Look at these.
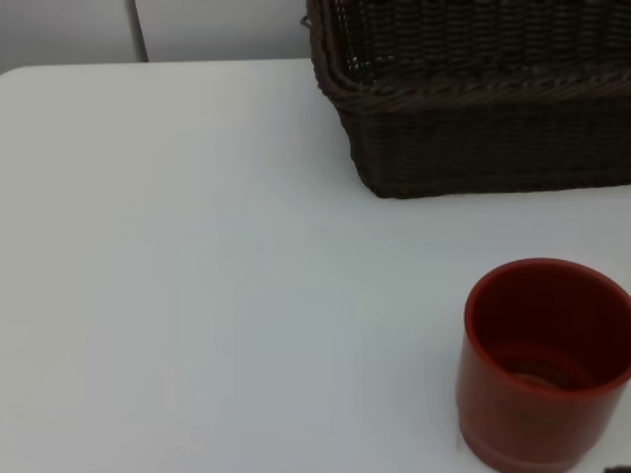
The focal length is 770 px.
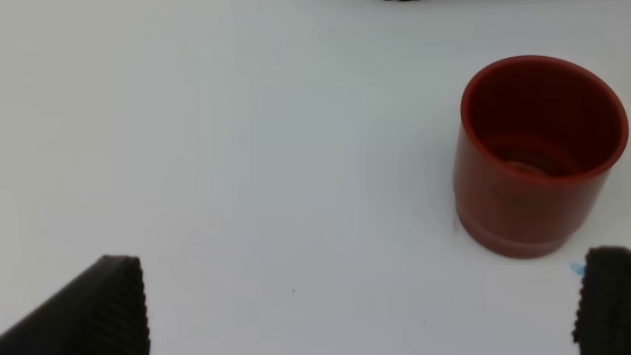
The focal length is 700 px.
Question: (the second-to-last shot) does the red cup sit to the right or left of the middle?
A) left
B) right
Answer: B)

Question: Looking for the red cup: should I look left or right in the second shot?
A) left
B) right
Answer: B)

